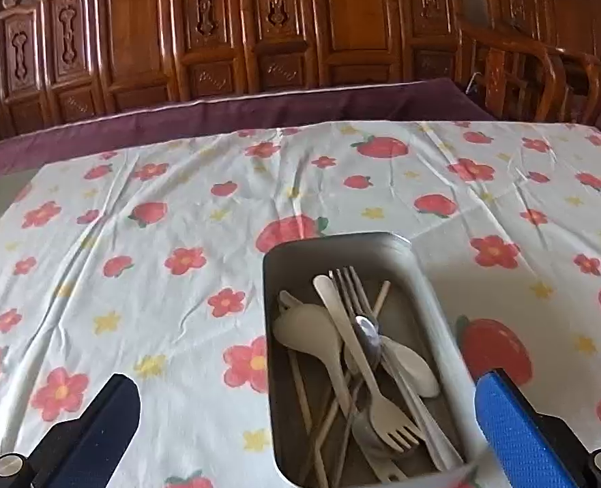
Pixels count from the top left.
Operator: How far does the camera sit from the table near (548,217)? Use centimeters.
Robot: 44.6
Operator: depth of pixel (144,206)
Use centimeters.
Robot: 51.5
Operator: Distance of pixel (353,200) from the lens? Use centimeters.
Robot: 49.2
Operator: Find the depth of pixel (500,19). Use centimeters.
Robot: 114.7
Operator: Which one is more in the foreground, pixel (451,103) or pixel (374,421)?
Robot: pixel (374,421)
